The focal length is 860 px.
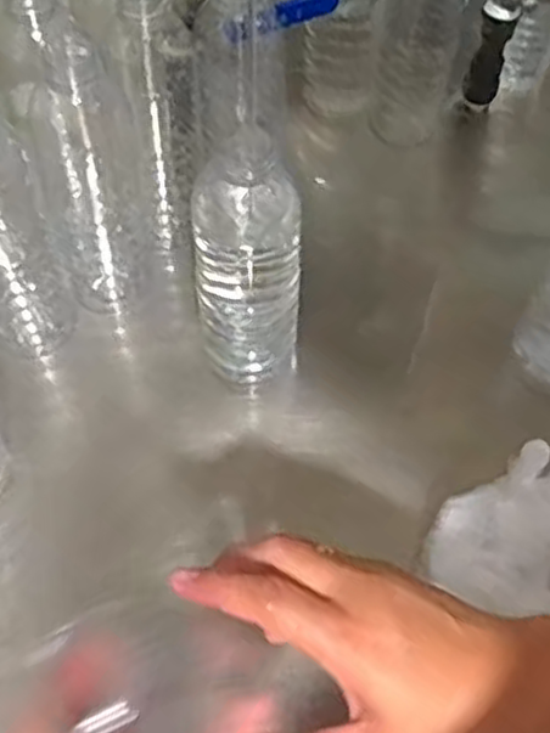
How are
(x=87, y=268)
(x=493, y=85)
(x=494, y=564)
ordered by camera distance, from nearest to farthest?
(x=494, y=564), (x=87, y=268), (x=493, y=85)

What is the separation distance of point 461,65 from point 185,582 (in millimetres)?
528

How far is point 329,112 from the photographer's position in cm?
70.9

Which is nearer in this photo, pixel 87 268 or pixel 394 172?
pixel 87 268

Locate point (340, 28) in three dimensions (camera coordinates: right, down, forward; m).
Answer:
(0.050, -0.263, 0.648)

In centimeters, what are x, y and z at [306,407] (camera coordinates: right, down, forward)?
(2.1, 2.7, 58.1)

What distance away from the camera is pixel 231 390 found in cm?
59.0

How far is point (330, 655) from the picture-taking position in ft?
1.181

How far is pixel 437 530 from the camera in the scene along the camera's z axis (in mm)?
504

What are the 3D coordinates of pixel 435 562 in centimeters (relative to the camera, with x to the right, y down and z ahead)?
(9.0, 10.9, 49.5)

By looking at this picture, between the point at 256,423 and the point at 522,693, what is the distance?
0.848 feet

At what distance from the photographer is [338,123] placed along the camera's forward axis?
71.3 centimetres

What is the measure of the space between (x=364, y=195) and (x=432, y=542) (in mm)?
352

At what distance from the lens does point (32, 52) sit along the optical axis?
19.99 inches

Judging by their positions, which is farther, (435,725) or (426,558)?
(426,558)

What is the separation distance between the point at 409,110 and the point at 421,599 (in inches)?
17.55

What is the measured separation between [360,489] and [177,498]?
0.114 meters

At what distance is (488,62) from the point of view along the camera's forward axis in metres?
0.676

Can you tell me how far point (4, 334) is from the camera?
0.609 meters

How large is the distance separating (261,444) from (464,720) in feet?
0.783

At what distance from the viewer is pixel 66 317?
61.9cm

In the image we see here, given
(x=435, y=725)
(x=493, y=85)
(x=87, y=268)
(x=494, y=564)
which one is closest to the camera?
(x=435, y=725)

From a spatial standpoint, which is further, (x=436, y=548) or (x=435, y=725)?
(x=436, y=548)
